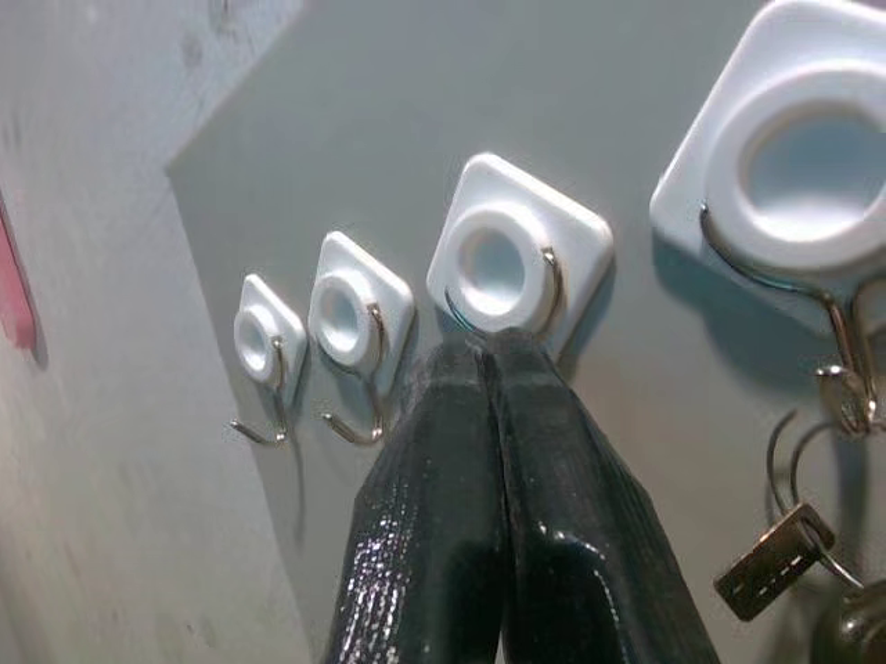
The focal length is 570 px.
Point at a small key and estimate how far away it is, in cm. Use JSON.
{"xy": [785, 552], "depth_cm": 9.8}
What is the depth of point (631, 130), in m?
0.111
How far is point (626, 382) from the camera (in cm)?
12.5
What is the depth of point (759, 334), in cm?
10.2
